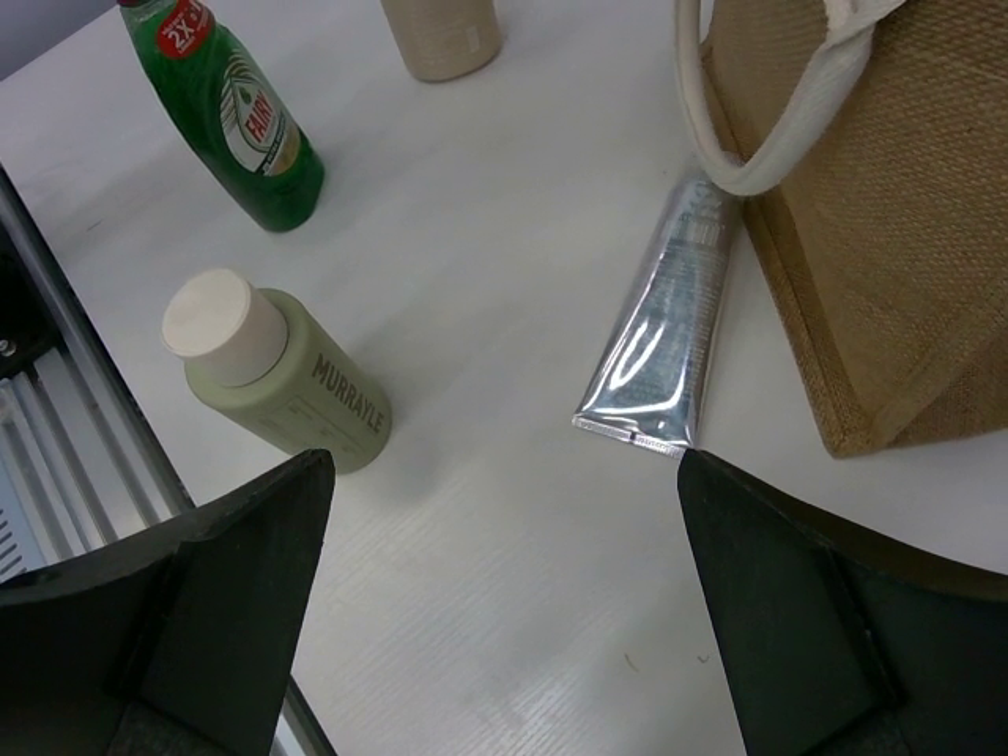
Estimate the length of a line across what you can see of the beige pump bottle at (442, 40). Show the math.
True size ≈ 8.6 cm
Endpoints: (396, 40), (500, 40)
Size in pixels = 500 - 396 = 104 px
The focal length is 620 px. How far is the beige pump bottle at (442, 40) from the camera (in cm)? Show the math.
Distance from the camera = focal length * true size / size in pixels = 620 * 8.6 / 104 = 51.3 cm
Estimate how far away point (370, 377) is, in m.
0.428
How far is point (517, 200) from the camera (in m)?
0.465
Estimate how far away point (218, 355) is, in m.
0.273
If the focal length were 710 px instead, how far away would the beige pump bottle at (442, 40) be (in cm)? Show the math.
Distance from the camera = focal length * true size / size in pixels = 710 * 8.6 / 104 = 58.7 cm
